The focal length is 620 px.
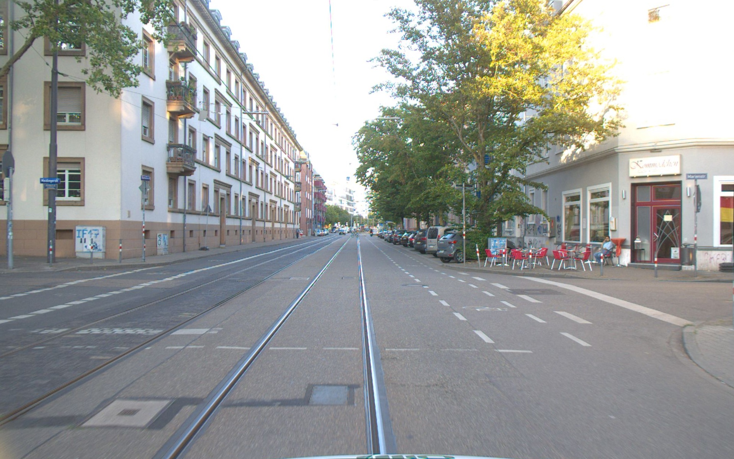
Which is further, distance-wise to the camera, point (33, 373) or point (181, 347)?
point (181, 347)

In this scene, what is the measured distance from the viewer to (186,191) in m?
37.4

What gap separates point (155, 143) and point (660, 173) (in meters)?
23.7

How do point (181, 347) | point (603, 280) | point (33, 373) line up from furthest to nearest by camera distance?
1. point (603, 280)
2. point (181, 347)
3. point (33, 373)

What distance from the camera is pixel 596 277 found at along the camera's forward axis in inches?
819

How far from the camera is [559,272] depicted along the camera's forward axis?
72.1 feet

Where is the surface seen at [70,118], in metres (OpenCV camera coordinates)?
(-13.51, -4.55, 27.55)

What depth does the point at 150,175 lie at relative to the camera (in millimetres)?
31436

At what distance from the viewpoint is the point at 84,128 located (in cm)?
2716

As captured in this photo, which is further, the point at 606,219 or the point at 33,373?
the point at 606,219

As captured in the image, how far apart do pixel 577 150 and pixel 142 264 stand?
20.6 metres

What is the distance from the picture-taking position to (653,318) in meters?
11.3

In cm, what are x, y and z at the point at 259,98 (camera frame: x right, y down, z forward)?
(-1201, -1292, 6556)

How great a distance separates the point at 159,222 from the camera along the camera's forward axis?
3243 cm

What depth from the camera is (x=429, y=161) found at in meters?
43.8

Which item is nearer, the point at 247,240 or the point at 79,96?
the point at 79,96

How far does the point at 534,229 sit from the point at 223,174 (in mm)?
24147

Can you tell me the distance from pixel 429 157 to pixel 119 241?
22450mm

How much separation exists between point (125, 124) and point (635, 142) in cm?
2190

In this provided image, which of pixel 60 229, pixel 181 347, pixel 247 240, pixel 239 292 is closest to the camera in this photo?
pixel 181 347

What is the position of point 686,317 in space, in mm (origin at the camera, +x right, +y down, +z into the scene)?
(5815, 1626, 11460)

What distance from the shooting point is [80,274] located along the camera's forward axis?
21005 mm

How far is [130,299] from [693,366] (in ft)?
36.8
